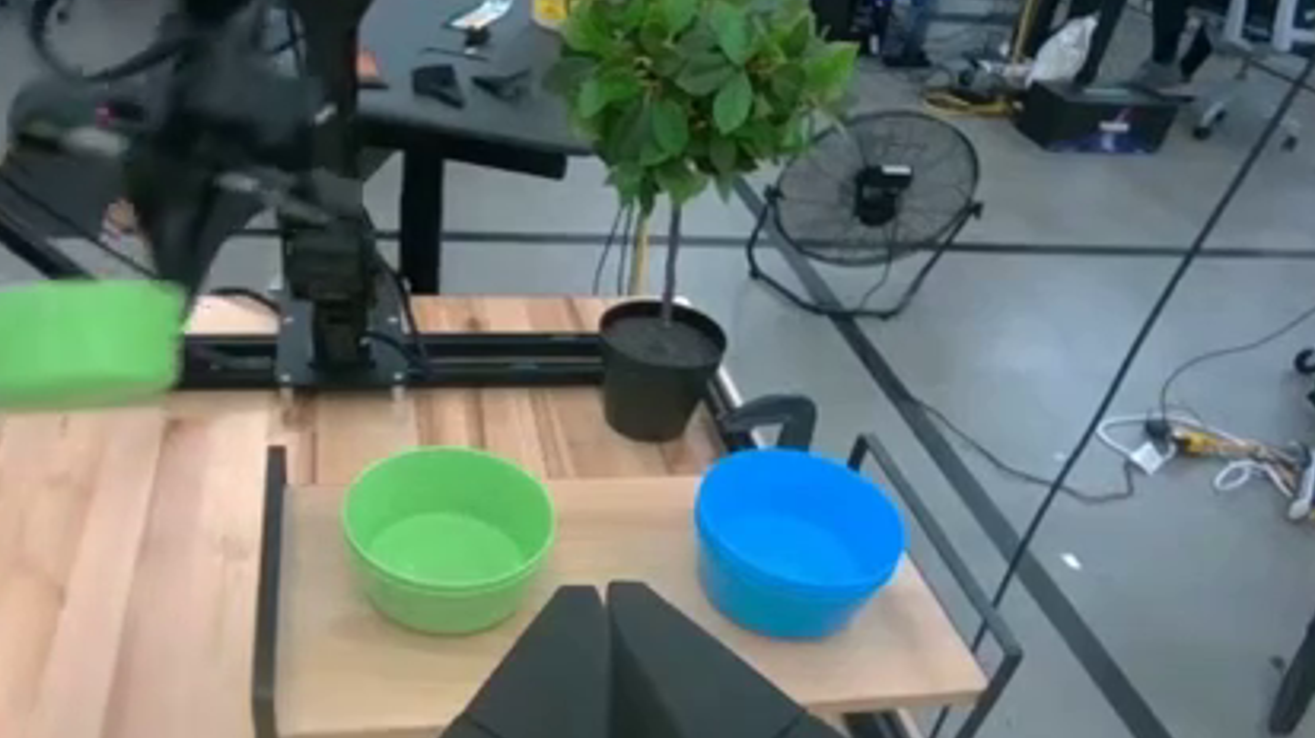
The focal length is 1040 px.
the blue mini bowl at pixel (794, 520) span across: 4.5 in
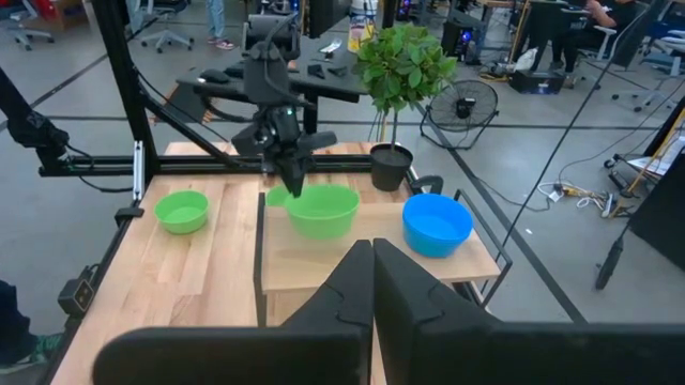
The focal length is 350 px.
the blue bowl at pixel (436, 217) span across: 4.5 in
